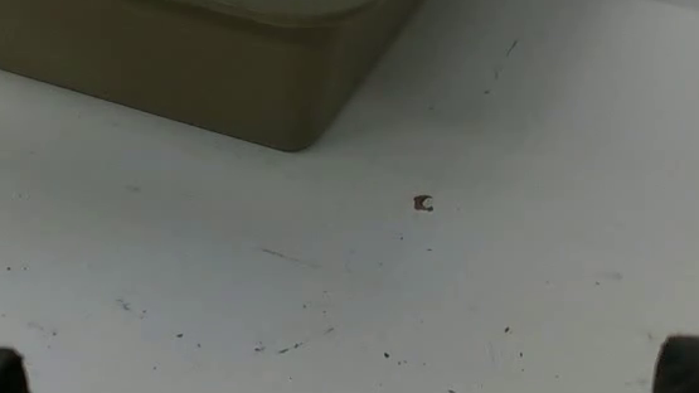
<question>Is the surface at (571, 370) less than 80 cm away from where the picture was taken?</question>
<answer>yes</answer>
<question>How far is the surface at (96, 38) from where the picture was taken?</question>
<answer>about 47.9 cm</answer>
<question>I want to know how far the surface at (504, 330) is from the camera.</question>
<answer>about 42.1 cm</answer>
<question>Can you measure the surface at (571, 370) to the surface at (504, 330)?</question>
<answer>about 2.8 cm</answer>
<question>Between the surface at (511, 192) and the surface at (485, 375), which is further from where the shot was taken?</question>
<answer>the surface at (511, 192)</answer>
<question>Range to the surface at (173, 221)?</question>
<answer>about 45.8 cm</answer>
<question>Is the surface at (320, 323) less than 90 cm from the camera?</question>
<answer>yes</answer>
